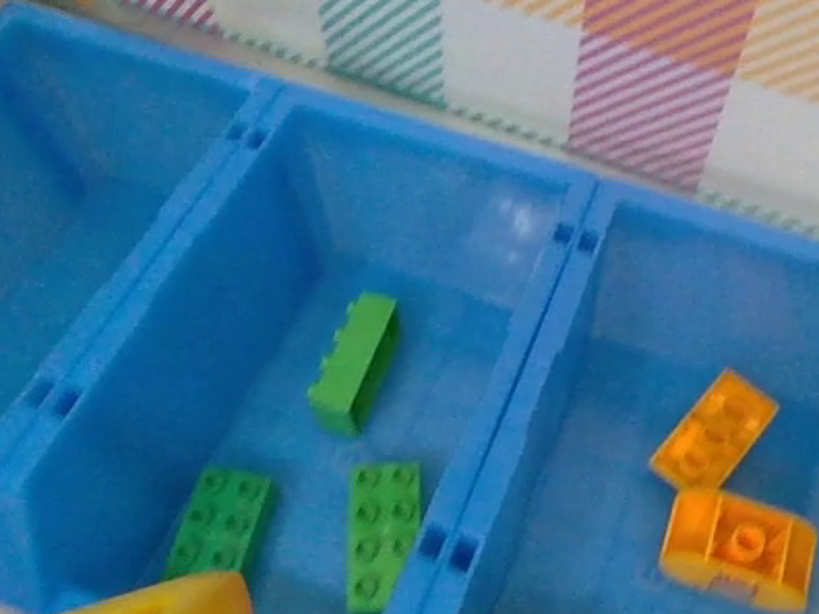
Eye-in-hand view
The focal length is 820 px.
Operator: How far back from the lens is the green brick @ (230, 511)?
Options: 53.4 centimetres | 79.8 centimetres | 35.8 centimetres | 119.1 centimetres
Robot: 35.8 centimetres
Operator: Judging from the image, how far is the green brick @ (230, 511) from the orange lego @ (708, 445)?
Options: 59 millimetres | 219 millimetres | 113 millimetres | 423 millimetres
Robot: 219 millimetres
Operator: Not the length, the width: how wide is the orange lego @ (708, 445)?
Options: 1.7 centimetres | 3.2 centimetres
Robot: 3.2 centimetres
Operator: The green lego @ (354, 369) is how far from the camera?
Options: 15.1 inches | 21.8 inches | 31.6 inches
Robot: 15.1 inches
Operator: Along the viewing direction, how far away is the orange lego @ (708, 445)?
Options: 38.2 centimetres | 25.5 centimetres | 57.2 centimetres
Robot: 38.2 centimetres
